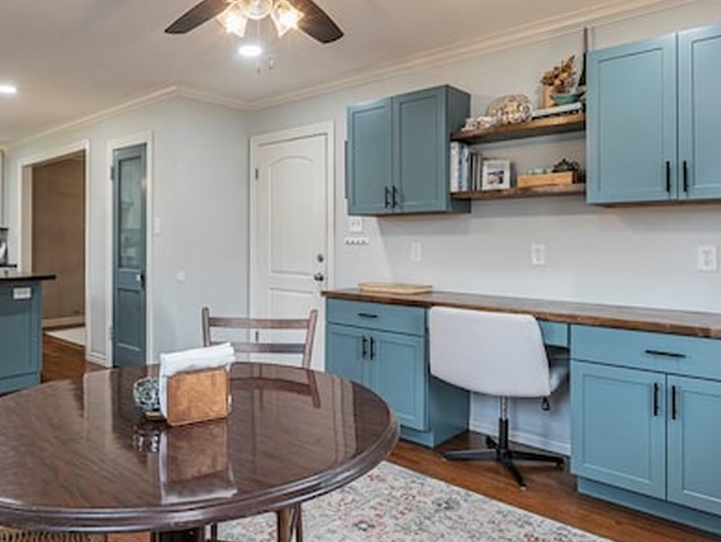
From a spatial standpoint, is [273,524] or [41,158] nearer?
[273,524]

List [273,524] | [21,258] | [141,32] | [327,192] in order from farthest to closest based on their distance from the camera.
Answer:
[21,258], [327,192], [141,32], [273,524]

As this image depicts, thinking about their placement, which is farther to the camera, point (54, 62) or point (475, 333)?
point (54, 62)

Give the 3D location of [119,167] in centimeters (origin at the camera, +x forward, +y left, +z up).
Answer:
(487, 222, 95)

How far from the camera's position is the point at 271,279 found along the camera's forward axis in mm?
4802

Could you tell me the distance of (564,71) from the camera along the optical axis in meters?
3.13

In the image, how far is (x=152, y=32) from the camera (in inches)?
123

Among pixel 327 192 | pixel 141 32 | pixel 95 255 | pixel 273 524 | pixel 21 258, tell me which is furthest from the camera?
pixel 21 258

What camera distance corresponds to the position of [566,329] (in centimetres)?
283

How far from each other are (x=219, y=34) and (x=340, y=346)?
2.08 m

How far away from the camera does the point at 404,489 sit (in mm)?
2888

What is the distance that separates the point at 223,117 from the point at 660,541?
405 cm

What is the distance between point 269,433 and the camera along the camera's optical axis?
134cm

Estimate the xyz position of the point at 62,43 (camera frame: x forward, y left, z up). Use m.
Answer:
(3.22, 1.87, 1.42)

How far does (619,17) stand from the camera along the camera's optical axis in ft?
9.95

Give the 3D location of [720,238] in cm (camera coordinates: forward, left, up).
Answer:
(287, -169, 17)

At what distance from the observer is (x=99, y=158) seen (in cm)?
514

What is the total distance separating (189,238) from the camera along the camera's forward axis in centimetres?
446

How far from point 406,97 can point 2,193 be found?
5.73m

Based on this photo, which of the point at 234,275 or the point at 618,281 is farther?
the point at 234,275

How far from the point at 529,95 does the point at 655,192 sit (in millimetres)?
984

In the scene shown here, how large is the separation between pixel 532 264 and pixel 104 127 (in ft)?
13.3

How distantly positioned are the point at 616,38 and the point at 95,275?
15.5ft
